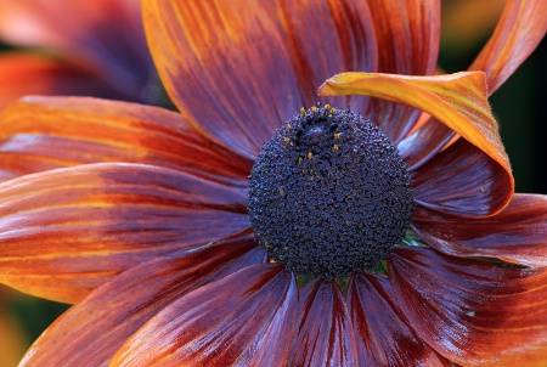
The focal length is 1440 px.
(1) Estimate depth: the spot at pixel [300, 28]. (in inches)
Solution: Its depth is about 7.1 inches.
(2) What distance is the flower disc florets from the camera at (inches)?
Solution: About 6.3 inches.
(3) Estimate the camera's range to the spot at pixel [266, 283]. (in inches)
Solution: Close to 6.5 inches.
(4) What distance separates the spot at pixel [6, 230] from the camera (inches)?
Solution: 6.5 inches, roughly.
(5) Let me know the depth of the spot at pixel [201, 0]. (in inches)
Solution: The camera is 7.1 inches from the spot at pixel [201, 0].
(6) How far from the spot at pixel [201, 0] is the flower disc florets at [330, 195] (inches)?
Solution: About 1.4 inches, straight-line.
